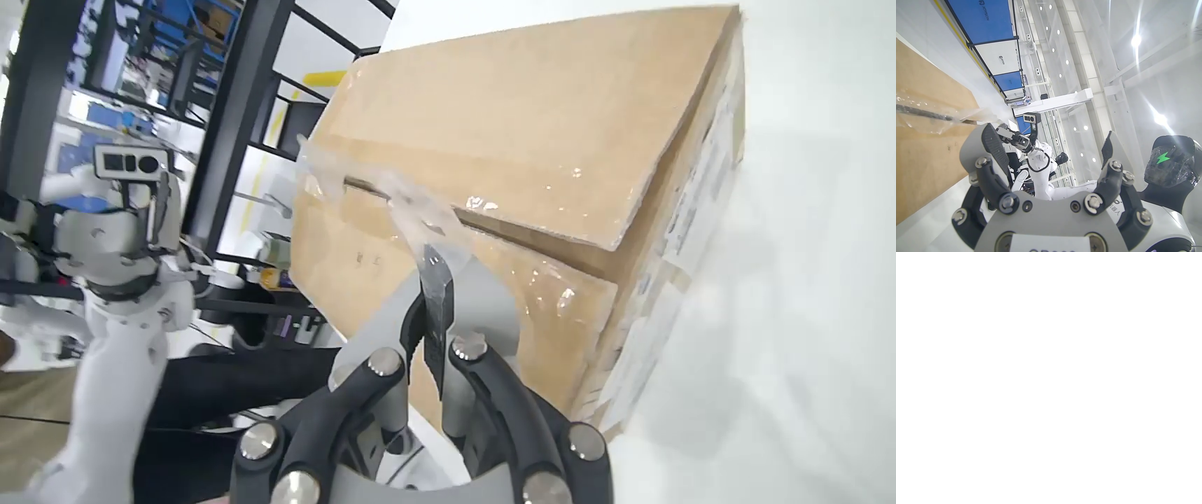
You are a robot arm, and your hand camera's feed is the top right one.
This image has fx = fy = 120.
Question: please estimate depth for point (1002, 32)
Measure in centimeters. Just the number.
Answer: 246.1

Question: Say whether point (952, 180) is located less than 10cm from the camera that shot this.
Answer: No.

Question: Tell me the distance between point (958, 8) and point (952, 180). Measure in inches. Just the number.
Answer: 115.9

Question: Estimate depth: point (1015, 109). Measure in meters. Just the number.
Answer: 7.039

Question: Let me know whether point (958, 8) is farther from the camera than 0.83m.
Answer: Yes.

